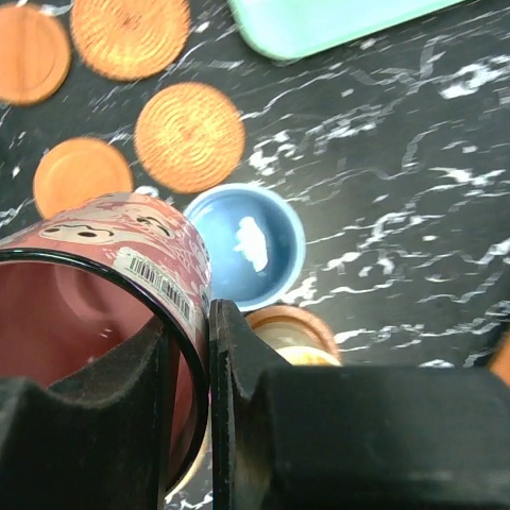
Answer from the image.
Q: how wide the woven coaster at column 190, row 137 is?
A: around 3.9 inches
